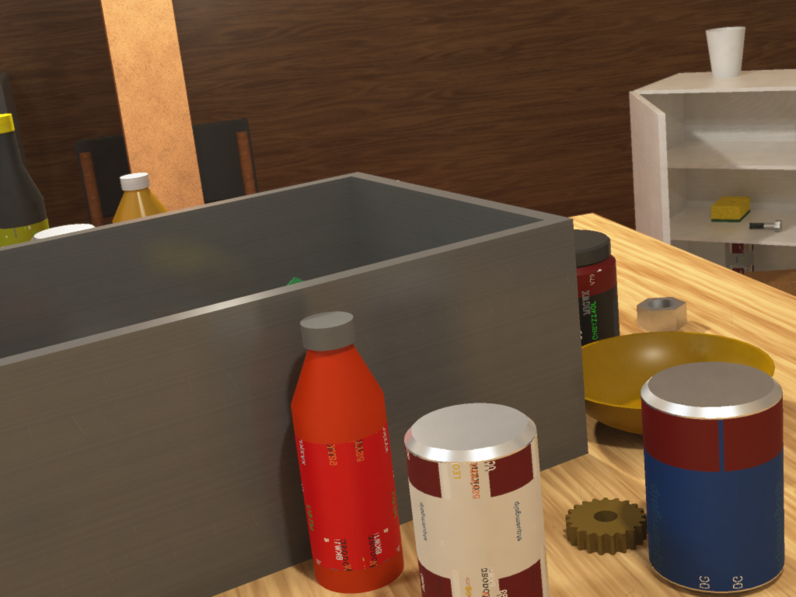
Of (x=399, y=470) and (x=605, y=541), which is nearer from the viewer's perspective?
(x=605, y=541)

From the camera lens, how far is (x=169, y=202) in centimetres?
214.4

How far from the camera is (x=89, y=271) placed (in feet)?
2.918

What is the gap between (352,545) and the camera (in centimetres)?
65.0

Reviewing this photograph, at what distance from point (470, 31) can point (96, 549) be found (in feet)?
11.494

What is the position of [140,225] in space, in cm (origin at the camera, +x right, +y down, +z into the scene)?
(-20.4, -5.8, 90.3)

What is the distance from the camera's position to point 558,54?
13.189 feet

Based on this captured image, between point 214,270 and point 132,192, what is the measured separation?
328 millimetres

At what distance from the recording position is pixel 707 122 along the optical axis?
9.112 ft

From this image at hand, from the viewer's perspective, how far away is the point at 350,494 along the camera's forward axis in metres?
0.641

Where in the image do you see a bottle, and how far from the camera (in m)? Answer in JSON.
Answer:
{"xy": [345, 461], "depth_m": 0.635}

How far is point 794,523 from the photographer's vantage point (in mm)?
681

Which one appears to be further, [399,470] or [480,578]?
[399,470]

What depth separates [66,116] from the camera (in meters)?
3.775

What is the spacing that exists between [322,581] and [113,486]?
135 millimetres

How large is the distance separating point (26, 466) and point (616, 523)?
33.8 centimetres

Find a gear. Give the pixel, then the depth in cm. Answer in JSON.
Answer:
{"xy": [606, 526], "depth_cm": 67.6}

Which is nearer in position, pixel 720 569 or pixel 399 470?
pixel 720 569

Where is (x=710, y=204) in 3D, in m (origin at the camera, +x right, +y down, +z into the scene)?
(0.775, -0.235, 2.836)
